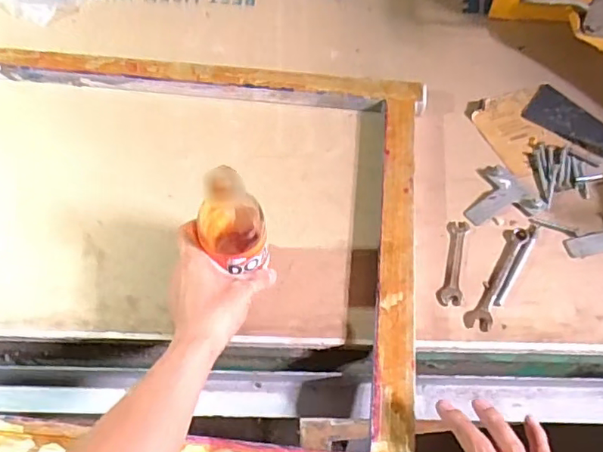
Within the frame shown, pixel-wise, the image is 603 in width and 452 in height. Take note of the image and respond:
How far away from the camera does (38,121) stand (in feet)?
2.178

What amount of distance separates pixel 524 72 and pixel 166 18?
0.559 metres

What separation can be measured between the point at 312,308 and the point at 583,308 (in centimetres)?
29.4

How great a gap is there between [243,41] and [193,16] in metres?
0.100

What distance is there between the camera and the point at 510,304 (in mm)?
581

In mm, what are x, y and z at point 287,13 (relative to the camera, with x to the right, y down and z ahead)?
(-23, -338, 868)

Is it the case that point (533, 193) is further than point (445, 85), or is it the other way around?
point (445, 85)

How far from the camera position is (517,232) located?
2.073 feet

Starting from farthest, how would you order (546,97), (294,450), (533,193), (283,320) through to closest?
(546,97), (533,193), (283,320), (294,450)

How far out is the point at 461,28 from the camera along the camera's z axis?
0.849m

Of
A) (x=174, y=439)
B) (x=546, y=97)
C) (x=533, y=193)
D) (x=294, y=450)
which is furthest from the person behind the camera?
(x=546, y=97)

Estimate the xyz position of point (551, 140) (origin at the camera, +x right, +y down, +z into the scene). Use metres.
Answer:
(0.331, -0.113, 0.708)

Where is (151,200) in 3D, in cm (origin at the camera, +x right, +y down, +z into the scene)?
(-18.5, -3.1, 67.8)

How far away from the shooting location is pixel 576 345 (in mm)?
556

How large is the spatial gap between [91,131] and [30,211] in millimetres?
130

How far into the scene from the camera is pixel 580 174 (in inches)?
26.68

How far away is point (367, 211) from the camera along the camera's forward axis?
2.165ft

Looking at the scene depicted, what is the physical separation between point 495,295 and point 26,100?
60.2cm

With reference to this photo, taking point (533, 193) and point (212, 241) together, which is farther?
point (533, 193)

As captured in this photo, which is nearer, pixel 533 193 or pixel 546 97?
pixel 533 193

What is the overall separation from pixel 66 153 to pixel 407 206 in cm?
41.1

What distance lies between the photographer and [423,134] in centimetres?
72.5

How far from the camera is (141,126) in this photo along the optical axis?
2.353ft
